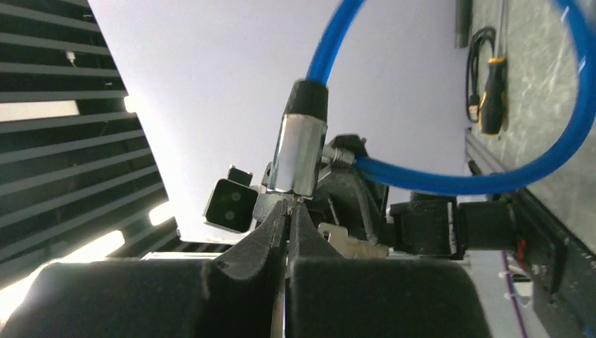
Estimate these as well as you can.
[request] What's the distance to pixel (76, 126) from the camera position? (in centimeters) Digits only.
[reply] 217.4
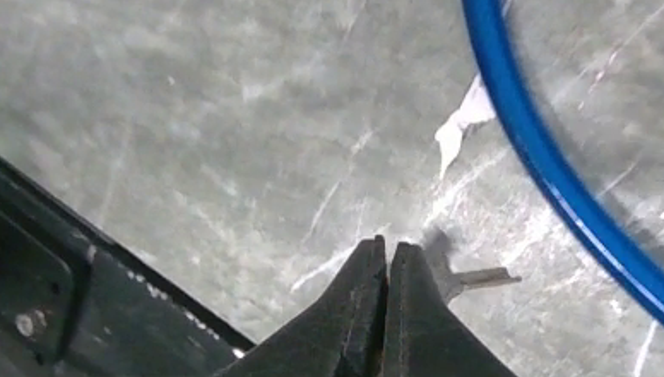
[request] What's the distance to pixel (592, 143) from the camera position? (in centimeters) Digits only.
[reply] 21.5
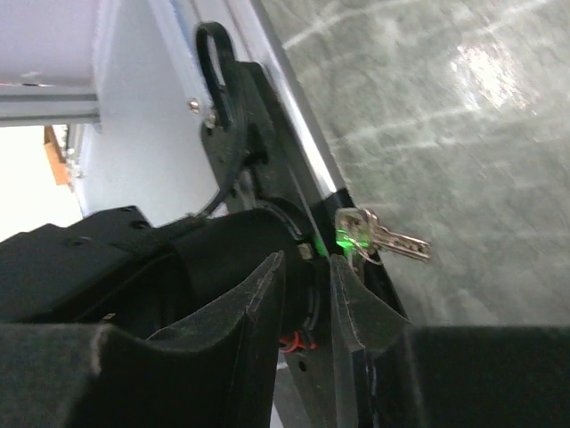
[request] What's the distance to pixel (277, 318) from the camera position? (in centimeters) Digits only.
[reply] 12.5
